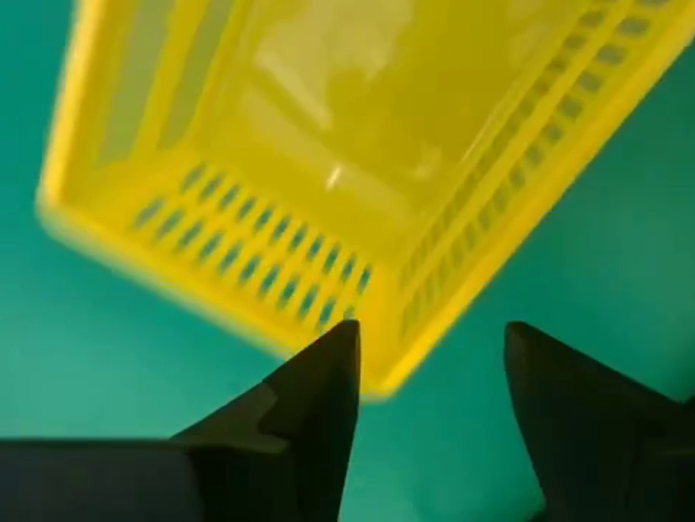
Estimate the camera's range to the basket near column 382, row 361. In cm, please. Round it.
16
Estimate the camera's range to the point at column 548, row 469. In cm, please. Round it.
8
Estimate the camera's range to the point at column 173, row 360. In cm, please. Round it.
24
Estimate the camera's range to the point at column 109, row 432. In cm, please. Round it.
27
